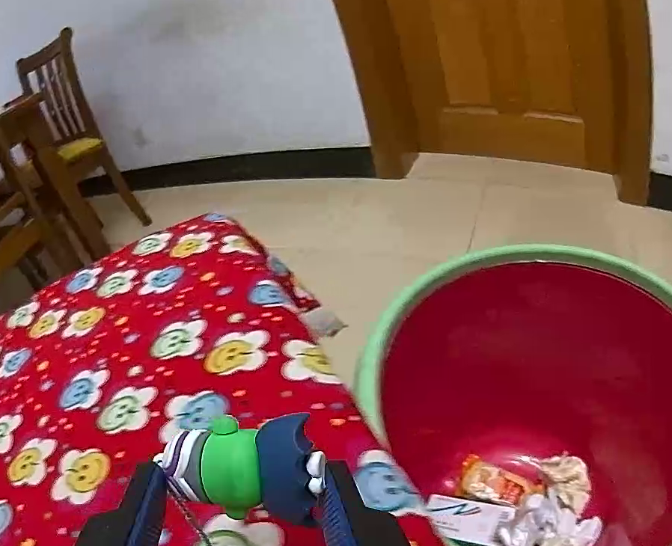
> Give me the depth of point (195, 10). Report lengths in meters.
Around 1.505m.
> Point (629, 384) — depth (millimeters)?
Somewhere near 310mm.
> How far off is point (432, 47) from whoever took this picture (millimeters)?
Approximately 1525mm.
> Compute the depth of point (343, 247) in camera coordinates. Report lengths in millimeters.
Approximately 1384mm.
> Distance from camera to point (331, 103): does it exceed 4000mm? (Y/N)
N.
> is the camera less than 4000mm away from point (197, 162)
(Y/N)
Y.
